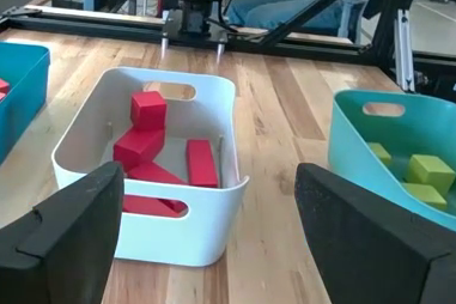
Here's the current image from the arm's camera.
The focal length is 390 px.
Moving straight along its axis, the tool tip reaches the level of the red block seen at (201, 169) after 23.7 cm.
